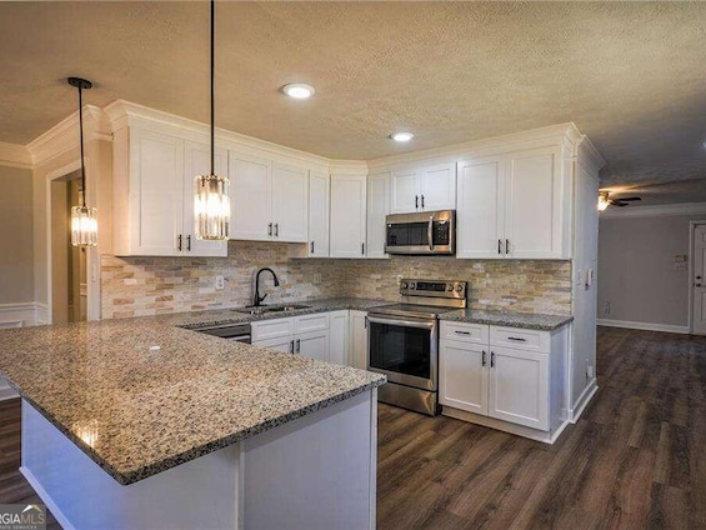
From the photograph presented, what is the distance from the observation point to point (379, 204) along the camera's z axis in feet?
14.2

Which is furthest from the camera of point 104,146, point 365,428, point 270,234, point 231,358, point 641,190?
point 641,190

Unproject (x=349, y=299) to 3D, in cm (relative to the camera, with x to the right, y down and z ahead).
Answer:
(-4, 39, 476)

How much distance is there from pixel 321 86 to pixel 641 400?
13.1 feet

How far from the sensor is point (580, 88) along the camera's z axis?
240 cm

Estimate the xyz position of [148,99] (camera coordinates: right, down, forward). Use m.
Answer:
(-1.31, -1.06, 2.73)

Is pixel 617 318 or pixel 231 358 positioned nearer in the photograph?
pixel 231 358

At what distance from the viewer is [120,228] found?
298cm

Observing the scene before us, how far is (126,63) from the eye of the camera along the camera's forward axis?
7.30 ft

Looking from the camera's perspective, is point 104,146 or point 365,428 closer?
point 365,428

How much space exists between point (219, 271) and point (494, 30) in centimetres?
291

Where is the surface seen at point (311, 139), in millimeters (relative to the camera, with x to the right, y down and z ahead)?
(-347, -1068, 3571)

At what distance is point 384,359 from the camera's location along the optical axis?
3.84m

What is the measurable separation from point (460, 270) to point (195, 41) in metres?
2.95

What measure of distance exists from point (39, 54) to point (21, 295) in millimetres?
2917

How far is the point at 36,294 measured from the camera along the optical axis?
4187 mm

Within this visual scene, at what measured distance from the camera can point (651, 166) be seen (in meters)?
4.31

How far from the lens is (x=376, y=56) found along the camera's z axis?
6.82 feet

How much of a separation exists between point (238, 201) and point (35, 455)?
214cm

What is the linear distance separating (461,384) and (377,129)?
215cm

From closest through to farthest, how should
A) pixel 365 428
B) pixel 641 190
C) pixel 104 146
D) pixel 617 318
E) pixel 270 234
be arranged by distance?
pixel 365 428
pixel 104 146
pixel 270 234
pixel 641 190
pixel 617 318

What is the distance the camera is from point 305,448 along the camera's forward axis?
133 cm

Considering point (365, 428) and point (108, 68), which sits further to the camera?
point (108, 68)
